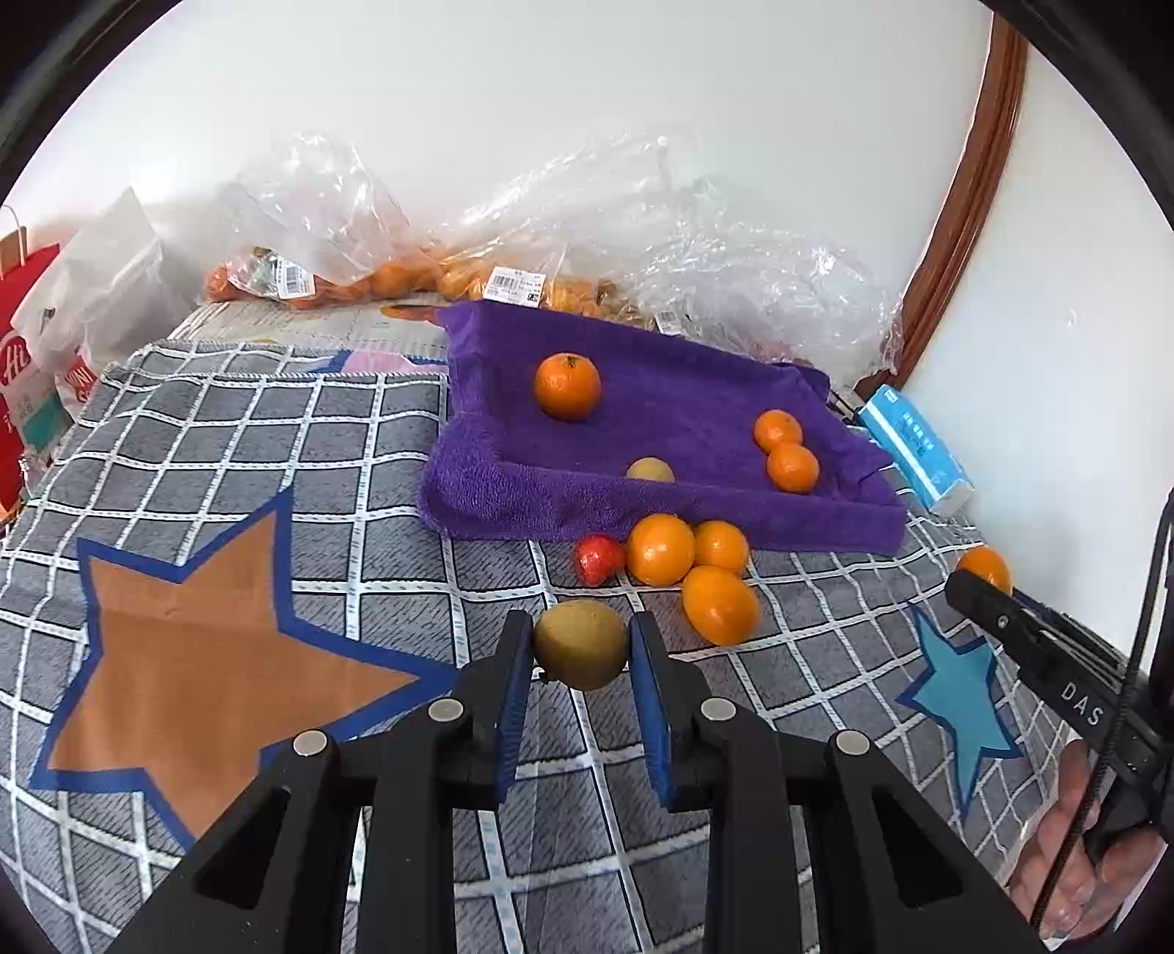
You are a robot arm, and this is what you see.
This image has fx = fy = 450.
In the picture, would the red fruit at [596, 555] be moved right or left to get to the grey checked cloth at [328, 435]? left
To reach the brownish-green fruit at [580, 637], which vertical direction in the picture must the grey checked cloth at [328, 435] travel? down
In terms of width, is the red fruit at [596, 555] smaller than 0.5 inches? no
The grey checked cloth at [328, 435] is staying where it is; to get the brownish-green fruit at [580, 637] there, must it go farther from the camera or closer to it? farther
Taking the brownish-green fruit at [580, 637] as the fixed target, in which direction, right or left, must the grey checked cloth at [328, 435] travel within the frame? right
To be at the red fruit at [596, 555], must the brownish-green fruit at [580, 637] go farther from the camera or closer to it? farther
